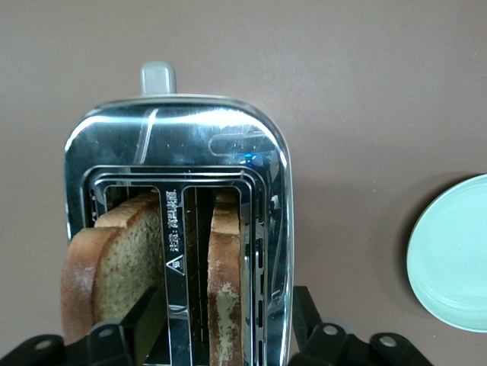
<question>In the wrist-mounted camera's frame, is an up or a down shift needed to point at the toaster near (179, 145)?
A. down B. up</question>
<answer>B. up</answer>
<question>Say the depth of the toaster near (179, 145).
A. 4 cm B. 38 cm C. 8 cm D. 18 cm</question>
<answer>D. 18 cm</answer>
<question>Please say if the toaster near (179, 145) is on the left or right of the tool.
A. right B. left</question>
<answer>B. left</answer>
